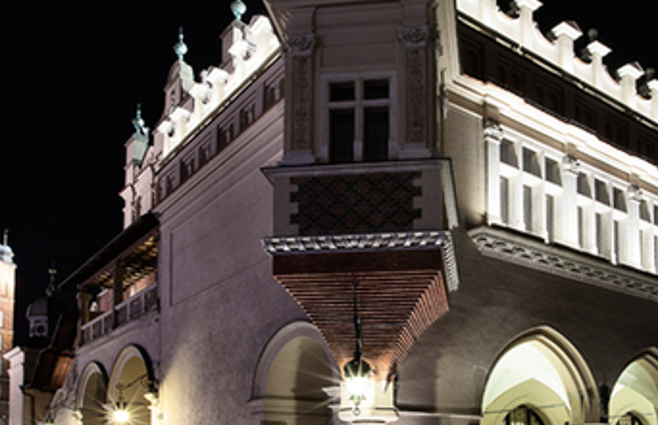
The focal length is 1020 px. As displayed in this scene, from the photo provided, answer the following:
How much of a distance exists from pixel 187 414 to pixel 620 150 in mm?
13623

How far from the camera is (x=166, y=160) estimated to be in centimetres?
3285

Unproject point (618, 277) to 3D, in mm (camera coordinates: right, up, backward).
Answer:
(7518, -1712, -26092)

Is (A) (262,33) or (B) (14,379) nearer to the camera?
(A) (262,33)

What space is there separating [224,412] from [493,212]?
8.27 metres

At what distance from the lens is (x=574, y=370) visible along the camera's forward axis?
24.3 meters

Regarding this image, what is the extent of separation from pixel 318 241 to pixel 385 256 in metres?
1.15

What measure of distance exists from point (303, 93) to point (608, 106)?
12.0m

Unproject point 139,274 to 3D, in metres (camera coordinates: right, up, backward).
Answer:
(-7.14, -2.31, -39.65)

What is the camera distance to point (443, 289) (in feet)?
60.8

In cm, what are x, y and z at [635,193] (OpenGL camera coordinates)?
(847, 52, -2761)

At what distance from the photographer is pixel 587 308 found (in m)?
25.0

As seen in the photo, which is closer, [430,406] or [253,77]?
[430,406]

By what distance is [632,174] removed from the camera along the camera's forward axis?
2773 cm

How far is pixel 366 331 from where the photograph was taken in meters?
18.3

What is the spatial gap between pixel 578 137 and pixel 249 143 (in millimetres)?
8277

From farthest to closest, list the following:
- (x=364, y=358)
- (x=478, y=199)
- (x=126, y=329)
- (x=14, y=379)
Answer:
(x=14, y=379) → (x=126, y=329) → (x=478, y=199) → (x=364, y=358)

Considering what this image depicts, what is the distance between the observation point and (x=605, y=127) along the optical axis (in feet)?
89.0

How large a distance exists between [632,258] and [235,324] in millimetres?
10821

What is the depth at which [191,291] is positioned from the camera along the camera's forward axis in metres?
28.5

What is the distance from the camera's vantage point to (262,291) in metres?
23.1

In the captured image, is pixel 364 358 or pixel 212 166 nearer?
pixel 364 358

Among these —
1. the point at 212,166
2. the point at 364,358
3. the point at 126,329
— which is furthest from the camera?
the point at 126,329
